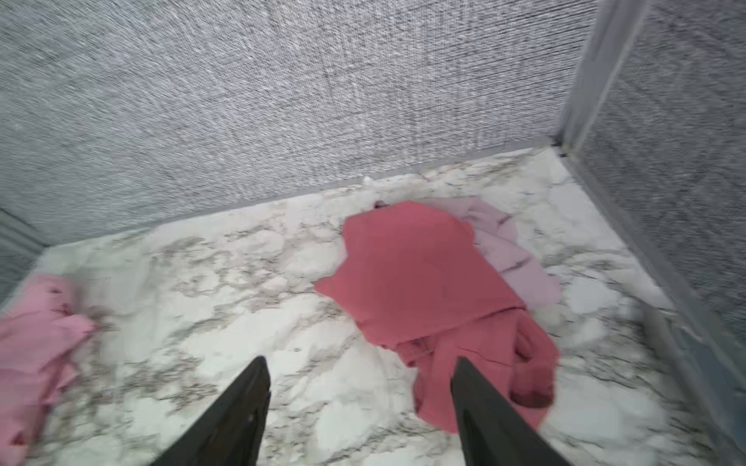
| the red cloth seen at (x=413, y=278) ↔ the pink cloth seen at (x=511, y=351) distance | 11 centimeters. |
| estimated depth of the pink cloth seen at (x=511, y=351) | 24 centimeters. |
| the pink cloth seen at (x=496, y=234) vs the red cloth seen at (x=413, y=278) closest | The red cloth. |
